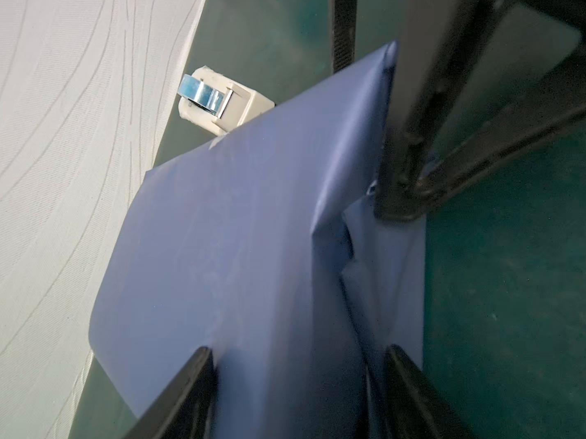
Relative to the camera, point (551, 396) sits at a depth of 0.093 m.
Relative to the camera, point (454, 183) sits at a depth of 0.085 m.
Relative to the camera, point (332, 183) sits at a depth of 0.082 m.
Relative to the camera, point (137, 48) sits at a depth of 0.478 m.
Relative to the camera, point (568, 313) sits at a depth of 0.094 m.
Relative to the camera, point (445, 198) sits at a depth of 0.089 m.
